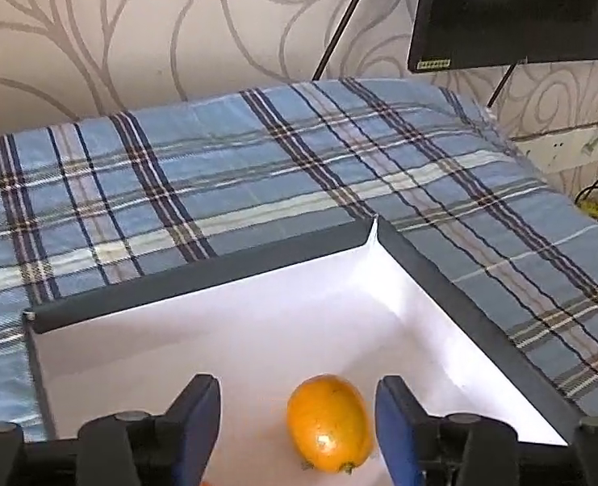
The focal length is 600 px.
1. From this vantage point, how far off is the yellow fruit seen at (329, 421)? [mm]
211 mm
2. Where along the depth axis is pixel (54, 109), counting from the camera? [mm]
510 mm
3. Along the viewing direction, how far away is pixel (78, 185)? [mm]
351 mm
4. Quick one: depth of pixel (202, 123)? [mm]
411 mm
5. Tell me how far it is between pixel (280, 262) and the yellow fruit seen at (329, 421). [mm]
87 mm
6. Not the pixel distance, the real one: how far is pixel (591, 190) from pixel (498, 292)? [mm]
883 mm
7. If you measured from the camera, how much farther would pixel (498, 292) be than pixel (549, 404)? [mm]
102 mm
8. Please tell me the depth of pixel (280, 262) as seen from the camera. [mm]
275 mm
